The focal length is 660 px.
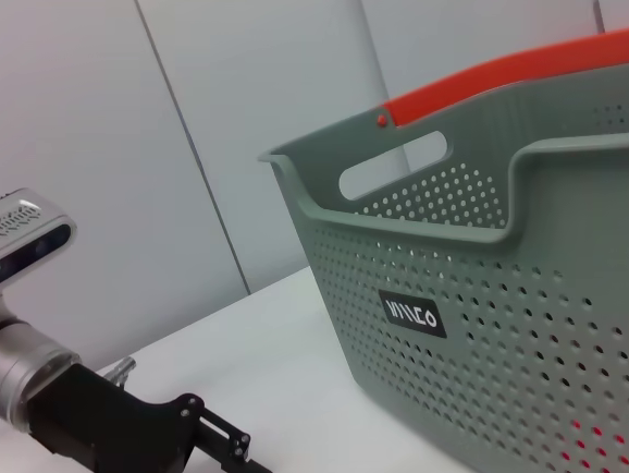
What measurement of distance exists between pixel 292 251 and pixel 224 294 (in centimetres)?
10.8

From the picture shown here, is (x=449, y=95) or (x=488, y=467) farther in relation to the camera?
(x=449, y=95)

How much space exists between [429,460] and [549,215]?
0.224 meters

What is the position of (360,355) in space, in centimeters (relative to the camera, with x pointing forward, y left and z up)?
(46.9, -3.3, -8.5)

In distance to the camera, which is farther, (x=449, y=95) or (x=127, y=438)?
(x=449, y=95)

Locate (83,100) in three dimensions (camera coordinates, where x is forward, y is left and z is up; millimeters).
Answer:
(756, 263, 154)

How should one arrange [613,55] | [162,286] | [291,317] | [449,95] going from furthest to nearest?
1. [162,286]
2. [291,317]
3. [449,95]
4. [613,55]

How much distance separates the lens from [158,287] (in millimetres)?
824

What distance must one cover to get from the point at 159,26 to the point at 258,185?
8.88 inches

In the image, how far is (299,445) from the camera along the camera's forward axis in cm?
47.8

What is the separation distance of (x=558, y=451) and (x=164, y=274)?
602 millimetres

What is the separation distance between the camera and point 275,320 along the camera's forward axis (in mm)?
721

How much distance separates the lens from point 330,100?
879mm

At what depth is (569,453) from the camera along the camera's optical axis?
11.80 inches

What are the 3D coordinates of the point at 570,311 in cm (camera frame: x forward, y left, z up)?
(26.0, -10.1, -2.9)

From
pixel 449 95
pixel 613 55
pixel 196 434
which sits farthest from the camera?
pixel 449 95

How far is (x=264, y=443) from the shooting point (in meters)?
0.495

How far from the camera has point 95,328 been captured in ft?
2.615

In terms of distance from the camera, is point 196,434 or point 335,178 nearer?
point 196,434

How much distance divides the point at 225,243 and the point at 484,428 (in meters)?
0.553

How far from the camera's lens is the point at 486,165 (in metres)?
0.584

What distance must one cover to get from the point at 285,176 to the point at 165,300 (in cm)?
45.1

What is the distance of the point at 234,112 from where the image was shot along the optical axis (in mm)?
831
